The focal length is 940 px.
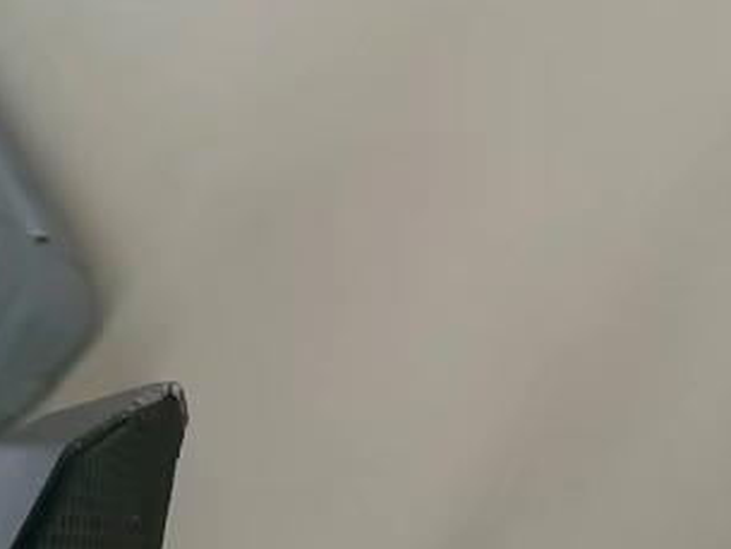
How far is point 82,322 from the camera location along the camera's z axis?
0.783 feet

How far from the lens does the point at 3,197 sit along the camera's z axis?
0.800 feet

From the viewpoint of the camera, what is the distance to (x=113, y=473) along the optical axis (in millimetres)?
80

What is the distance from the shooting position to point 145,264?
241 millimetres

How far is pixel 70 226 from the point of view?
258mm

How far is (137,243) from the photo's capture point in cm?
24.5
